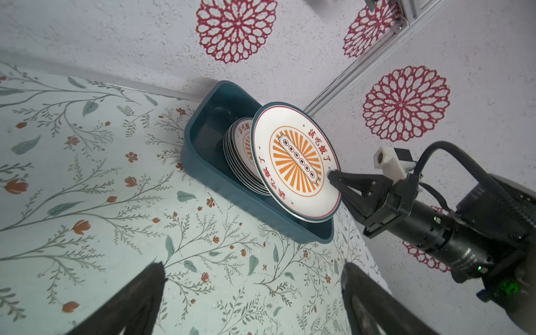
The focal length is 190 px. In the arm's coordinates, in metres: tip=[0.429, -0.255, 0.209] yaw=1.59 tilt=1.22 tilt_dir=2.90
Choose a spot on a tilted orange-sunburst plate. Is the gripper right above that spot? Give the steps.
Tilted orange-sunburst plate: pixel (296, 159)
Where the gripper would land: (153, 304)
Offset right in the picture ≈ 0.125 m
Offset up in the picture ≈ 0.170 m
Picture right, in the arm's axes = (cos(yaw), sin(yaw)) = (cos(1.59), sin(1.59)) = (-0.019, 1.000)
Picture up, in the arm's axes = (-sin(yaw), cos(yaw)) = (-1.000, -0.019)
Move = offset right · picture right + offset up · picture up = 0.125 · (-0.019, 1.000) + 0.170 · (-1.000, -0.019) = (-0.172, 0.122) m
Goal = tip + move = (0.429, -0.255) + (-0.172, 0.122) = (0.257, -0.133) m
Length of the move = √((-0.172)² + 0.122²) = 0.211 m
Lined up (within 0.02 m)? 0.211 ≥ 0.02, so no
